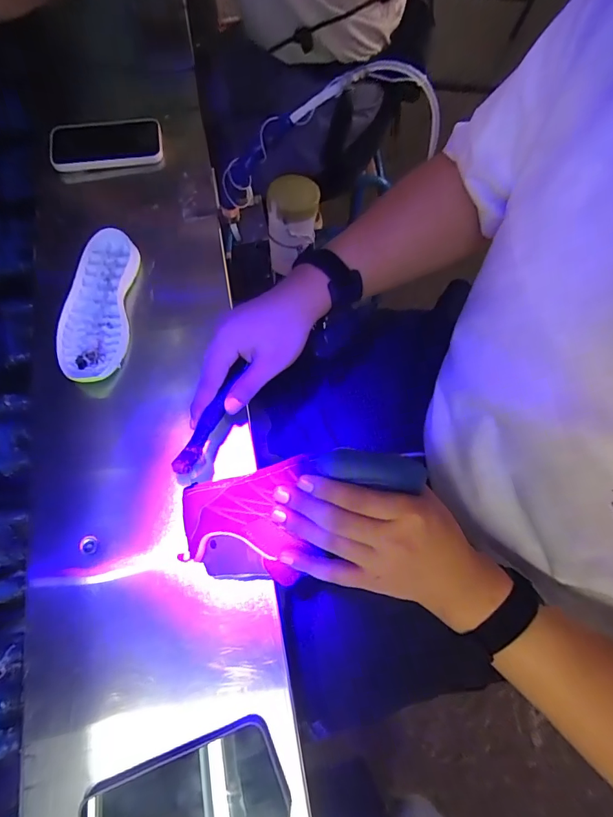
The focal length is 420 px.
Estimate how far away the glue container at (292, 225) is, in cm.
64.9
